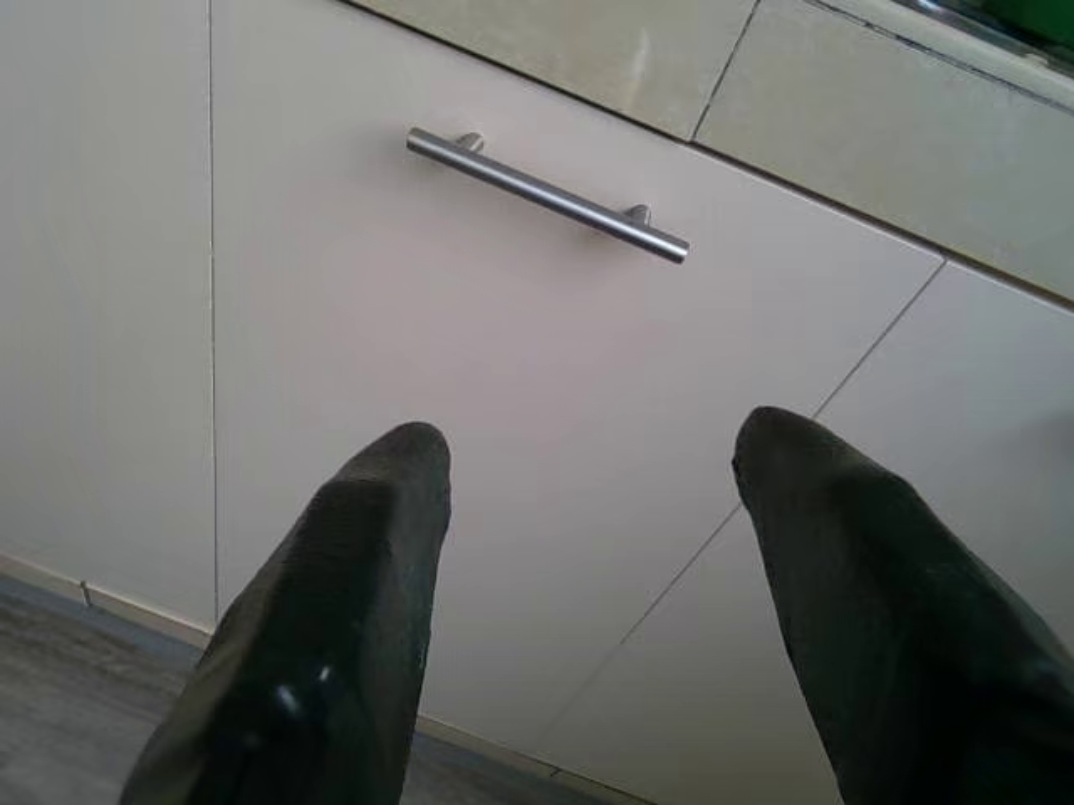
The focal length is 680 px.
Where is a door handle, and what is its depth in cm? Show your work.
Location: (546, 195)
Opposite edges: (411, 128), (688, 248)
Span in pixels = sqrt((688 - 411)^2 + (248 - 128)^2) = 302 px
Real span: about 14.8 cm
Distance from the camera = focal length * real span / span in pixels = 680 * 14.8 / 302 = 33.3 cm
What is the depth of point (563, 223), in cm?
36.6
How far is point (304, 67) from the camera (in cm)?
35.0
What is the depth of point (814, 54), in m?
0.29
